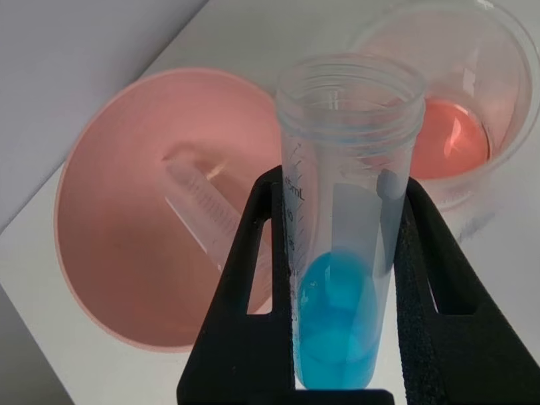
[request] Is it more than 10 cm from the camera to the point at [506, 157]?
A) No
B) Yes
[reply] B)
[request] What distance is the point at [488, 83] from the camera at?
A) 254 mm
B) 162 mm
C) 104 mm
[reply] A)
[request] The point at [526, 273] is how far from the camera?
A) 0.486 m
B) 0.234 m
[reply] B)
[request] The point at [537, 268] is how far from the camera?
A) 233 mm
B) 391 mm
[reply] A)
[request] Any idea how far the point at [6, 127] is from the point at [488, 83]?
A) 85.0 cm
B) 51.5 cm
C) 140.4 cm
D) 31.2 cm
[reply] D)
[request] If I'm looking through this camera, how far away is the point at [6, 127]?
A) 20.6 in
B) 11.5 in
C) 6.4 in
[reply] B)
